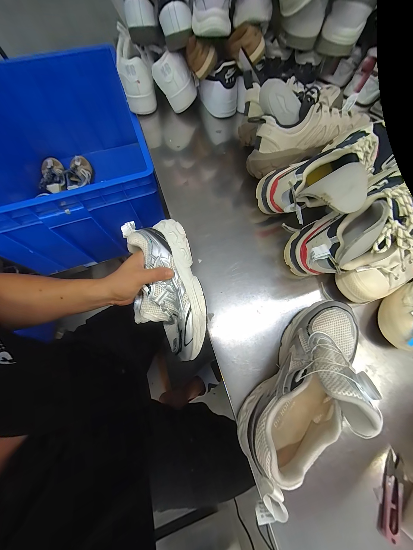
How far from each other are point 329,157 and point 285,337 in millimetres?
319

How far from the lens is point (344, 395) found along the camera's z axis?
0.186m

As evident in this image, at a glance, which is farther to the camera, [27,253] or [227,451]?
[27,253]

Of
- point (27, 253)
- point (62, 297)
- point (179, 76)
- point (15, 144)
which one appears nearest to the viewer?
point (62, 297)

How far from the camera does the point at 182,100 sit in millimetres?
550

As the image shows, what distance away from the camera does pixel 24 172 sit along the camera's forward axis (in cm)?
101.5

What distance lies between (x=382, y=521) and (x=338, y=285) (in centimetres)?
33.8

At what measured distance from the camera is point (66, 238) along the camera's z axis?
1.987ft

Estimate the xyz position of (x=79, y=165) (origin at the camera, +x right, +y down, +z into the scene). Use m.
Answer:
(-0.647, -0.556, 0.966)

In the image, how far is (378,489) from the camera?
0.280 meters

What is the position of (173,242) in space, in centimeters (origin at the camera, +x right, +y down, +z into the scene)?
(-6.2, -6.0, 35.2)

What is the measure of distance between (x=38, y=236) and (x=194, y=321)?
574mm

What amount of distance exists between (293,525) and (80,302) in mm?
472

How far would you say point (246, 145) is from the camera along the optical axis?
0.517 meters

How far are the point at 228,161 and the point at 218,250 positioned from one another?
0.497m

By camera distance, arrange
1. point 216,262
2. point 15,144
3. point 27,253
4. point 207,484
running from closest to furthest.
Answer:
point 216,262, point 207,484, point 27,253, point 15,144

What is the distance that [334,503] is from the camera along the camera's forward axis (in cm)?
28.8

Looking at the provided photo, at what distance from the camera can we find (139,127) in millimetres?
630

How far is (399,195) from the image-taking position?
0.885 ft

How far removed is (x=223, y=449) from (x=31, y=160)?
151.6cm

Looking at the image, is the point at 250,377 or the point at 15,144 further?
the point at 15,144

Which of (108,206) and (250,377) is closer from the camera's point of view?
(250,377)

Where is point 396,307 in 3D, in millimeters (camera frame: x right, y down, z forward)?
(331, 57, 332)
